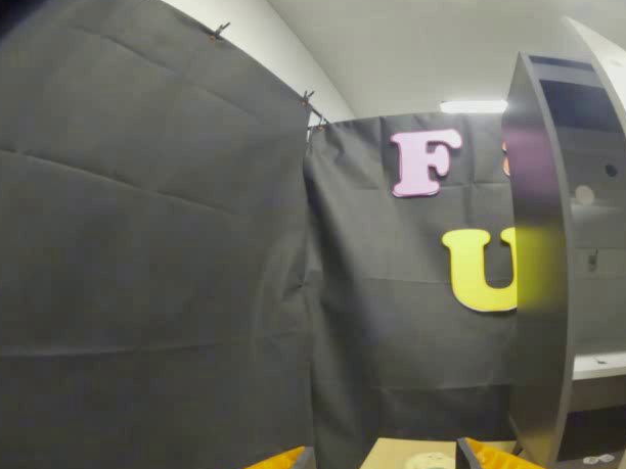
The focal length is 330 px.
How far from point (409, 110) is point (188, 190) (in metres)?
2.854

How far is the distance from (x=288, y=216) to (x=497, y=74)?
7.803 ft

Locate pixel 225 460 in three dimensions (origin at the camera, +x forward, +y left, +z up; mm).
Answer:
(659, 276, -662)

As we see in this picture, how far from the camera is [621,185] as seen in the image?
22.29 inches

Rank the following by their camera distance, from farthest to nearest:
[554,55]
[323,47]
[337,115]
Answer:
[337,115], [323,47], [554,55]

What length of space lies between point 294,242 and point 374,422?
773 mm

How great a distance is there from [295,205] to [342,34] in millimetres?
1843

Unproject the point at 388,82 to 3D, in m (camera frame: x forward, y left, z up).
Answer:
(2.620, -0.596, 1.588)

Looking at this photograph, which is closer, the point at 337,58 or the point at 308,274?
the point at 308,274

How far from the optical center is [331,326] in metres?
1.066

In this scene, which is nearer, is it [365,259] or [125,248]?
[125,248]

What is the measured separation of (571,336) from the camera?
33.8 cm

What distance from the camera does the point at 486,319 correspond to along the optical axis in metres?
0.911

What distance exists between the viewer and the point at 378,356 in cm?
97.7

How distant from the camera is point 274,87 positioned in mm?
1247

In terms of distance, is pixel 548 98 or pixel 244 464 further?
pixel 244 464

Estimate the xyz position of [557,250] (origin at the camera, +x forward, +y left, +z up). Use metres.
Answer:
(0.405, -0.377, -0.017)

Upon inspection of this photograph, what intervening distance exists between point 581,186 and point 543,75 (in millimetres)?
357

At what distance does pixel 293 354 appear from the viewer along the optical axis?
1007 mm

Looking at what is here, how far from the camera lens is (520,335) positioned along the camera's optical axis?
607 mm

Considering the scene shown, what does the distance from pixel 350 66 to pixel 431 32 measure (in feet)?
2.598

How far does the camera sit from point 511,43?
5.661 feet

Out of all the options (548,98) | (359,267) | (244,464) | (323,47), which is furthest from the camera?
(323,47)
